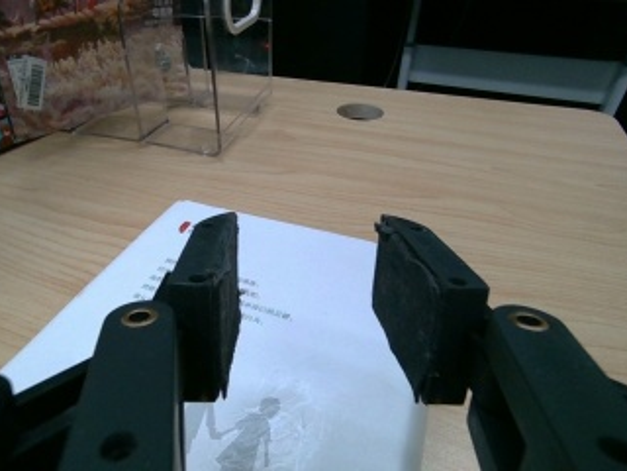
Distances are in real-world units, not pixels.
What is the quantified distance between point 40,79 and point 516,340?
427 mm

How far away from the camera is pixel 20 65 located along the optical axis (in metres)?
0.348

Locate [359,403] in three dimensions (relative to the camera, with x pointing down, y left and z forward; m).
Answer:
(0.057, -0.015, 0.148)

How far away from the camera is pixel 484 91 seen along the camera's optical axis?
5.902 ft

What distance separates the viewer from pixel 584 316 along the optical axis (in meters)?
0.240

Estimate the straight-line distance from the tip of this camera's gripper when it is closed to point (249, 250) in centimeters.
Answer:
9.9

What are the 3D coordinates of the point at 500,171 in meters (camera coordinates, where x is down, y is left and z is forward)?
(-0.052, -0.153, 0.366)

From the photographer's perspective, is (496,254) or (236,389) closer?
(236,389)

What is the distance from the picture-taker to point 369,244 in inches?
8.51

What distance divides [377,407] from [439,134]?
13.00 inches

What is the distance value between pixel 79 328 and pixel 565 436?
16.9 cm

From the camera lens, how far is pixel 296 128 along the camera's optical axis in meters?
0.423

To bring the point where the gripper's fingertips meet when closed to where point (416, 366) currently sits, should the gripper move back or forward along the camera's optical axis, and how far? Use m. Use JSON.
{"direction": "back", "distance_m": 0.028}

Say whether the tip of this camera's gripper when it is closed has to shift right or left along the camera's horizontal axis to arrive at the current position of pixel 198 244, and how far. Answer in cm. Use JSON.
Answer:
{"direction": "left", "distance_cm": 2.2}

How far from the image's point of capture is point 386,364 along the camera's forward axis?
0.529 feet

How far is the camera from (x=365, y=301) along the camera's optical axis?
0.608 ft

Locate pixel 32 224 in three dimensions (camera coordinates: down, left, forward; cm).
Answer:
(-0.8, 19.8, 28.1)

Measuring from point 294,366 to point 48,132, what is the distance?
0.375 metres

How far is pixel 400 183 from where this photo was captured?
34.4 cm

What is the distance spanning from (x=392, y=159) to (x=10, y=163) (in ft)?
1.098

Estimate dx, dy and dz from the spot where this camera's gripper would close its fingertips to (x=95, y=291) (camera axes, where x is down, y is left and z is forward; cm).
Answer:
(1.9, 9.5, 6.9)

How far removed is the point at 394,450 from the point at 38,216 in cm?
28.2

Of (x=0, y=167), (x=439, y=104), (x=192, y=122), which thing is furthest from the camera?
(x=439, y=104)

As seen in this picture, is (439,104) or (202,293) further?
(439,104)

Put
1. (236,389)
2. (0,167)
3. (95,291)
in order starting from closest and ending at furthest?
1. (236,389)
2. (95,291)
3. (0,167)

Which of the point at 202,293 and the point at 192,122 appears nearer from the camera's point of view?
the point at 202,293

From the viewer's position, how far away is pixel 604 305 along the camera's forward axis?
248mm
